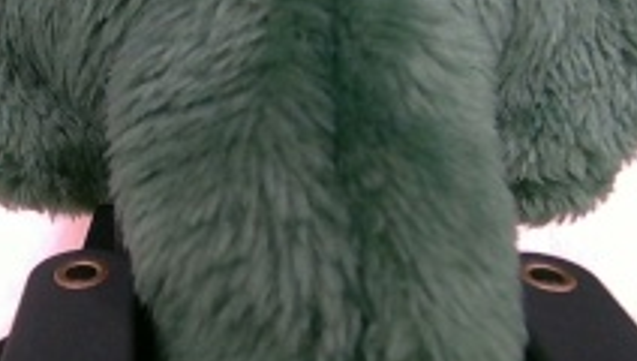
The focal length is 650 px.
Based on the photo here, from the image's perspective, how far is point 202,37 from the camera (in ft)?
0.227

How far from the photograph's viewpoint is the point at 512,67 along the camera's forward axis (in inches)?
3.36

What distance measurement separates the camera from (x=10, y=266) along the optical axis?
0.204 m

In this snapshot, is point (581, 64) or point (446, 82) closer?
point (446, 82)

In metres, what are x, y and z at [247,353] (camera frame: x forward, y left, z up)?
(0.066, 0.007, -0.017)

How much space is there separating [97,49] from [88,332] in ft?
0.109

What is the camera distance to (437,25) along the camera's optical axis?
71 mm

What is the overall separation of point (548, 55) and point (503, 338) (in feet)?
0.127

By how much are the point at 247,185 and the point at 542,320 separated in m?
0.035

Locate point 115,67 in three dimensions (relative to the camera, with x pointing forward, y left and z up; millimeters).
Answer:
(75, 24, 13)

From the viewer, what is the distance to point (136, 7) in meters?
0.073

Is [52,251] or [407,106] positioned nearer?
[407,106]

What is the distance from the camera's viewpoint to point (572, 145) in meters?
0.097

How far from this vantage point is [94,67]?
0.077 m

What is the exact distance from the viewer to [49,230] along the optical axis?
210mm

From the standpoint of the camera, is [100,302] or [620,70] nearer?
[100,302]
